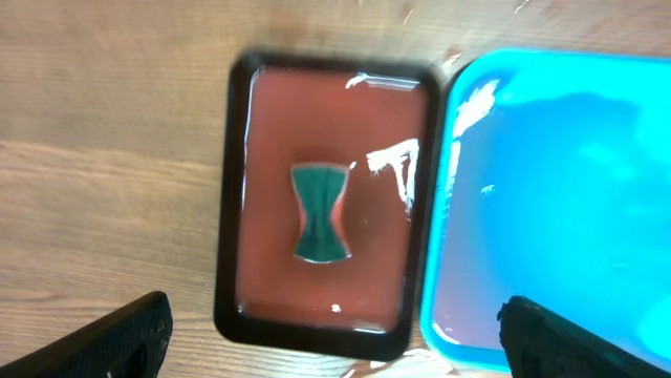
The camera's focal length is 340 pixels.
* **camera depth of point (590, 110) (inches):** 12.4
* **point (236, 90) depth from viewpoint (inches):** 12.8
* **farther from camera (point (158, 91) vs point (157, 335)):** point (158, 91)
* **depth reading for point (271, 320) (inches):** 14.0
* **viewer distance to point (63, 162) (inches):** 14.1
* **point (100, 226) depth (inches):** 14.3
